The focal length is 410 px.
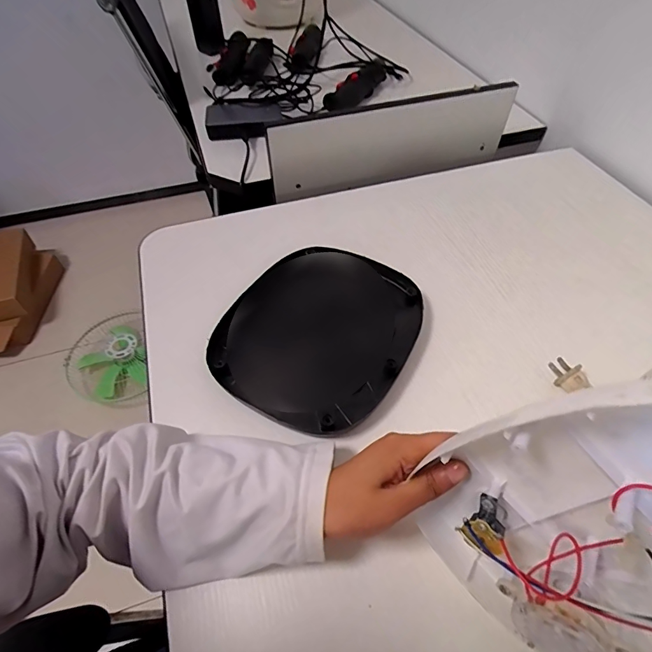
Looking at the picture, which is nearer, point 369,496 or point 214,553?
point 369,496

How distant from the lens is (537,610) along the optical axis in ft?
0.792

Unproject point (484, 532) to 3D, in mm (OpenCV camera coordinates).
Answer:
(95, 124, 246)

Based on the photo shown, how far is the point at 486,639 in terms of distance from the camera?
10.99 inches

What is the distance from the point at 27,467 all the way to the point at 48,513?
0.117 ft

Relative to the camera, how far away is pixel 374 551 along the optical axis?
31.3 cm

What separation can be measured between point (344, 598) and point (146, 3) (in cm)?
124.2

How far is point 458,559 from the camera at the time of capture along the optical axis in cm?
29.2

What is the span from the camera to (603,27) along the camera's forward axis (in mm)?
648

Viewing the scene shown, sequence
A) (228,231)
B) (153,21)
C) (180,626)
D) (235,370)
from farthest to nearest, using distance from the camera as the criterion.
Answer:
(153,21) → (228,231) → (235,370) → (180,626)

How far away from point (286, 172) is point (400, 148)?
0.635 ft

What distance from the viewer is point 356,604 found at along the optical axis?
0.297 meters

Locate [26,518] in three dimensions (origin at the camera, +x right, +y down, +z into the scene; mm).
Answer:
(-194, 125, 265)

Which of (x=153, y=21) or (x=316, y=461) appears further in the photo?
(x=153, y=21)

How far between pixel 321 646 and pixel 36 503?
0.712ft

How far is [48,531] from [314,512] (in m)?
0.181

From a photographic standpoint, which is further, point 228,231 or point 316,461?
point 228,231

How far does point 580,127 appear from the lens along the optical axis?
69.4 cm

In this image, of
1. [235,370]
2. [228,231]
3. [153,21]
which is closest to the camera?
[235,370]

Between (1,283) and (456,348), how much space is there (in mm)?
1314

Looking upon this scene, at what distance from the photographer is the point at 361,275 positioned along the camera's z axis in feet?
1.537

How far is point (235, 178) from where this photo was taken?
60.1 centimetres

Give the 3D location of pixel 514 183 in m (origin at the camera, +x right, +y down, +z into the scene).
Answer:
(0.273, -0.207, 0.592)
